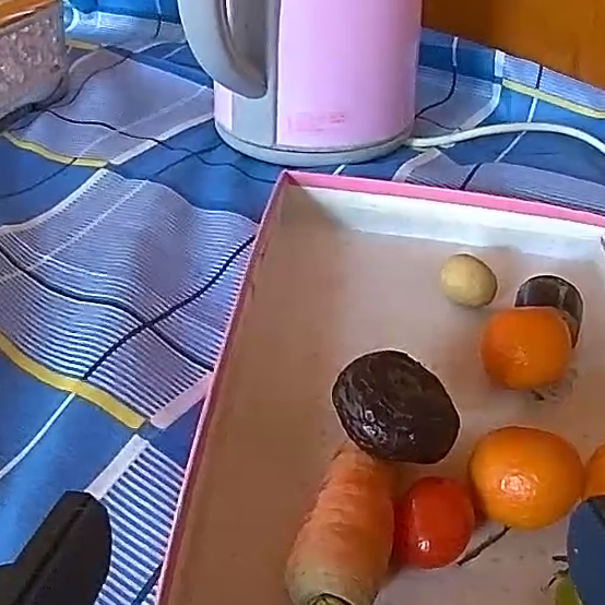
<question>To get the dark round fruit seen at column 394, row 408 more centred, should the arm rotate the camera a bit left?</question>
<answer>no</answer>
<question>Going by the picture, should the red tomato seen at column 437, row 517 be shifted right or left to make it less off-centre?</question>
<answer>left</answer>
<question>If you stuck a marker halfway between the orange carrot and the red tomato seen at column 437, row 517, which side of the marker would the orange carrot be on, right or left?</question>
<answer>left</answer>
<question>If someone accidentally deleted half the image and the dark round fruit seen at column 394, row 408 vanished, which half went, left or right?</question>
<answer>right</answer>
